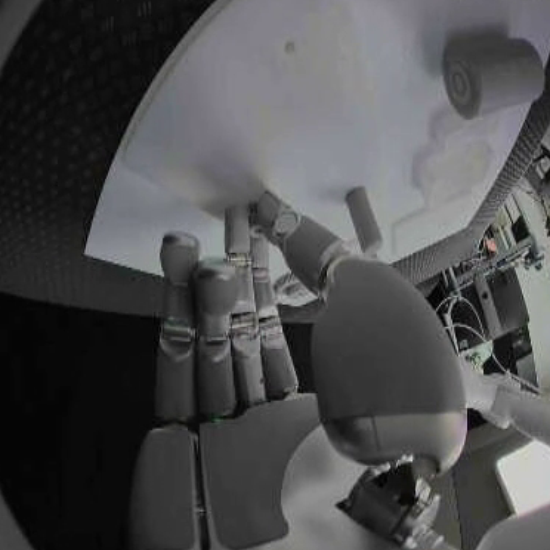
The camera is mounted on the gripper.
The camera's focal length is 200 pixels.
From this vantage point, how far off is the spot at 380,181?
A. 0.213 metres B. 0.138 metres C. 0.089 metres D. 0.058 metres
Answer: B.
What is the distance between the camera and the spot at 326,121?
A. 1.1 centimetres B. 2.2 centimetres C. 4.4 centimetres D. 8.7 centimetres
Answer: D.
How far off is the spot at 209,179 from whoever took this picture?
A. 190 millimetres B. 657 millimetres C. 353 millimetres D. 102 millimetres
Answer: D.
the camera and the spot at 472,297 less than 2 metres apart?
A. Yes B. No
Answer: A.
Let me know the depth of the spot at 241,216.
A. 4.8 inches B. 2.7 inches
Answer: A.
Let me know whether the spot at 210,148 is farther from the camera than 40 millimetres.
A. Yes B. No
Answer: A.
